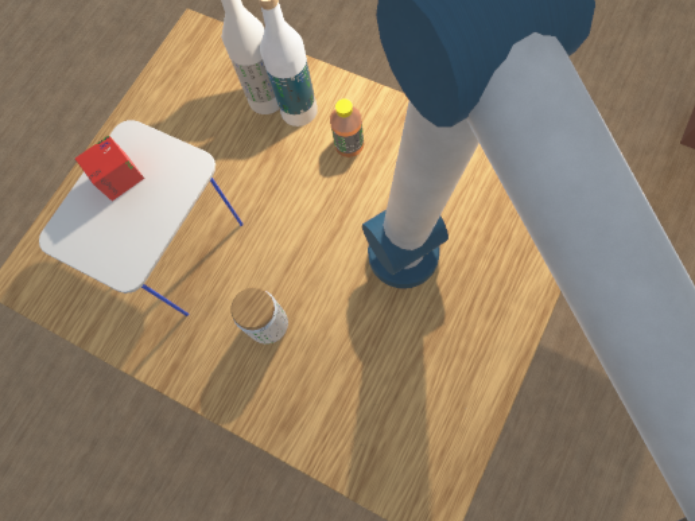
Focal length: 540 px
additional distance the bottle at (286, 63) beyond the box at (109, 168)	0.154 meters
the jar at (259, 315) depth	0.869 meters
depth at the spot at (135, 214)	0.830 meters
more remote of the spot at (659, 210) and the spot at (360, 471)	the spot at (659, 210)
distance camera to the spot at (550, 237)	0.361 meters
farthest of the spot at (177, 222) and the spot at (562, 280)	the spot at (177, 222)
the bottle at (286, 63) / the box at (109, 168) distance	0.350 meters
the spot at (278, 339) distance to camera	0.969 meters
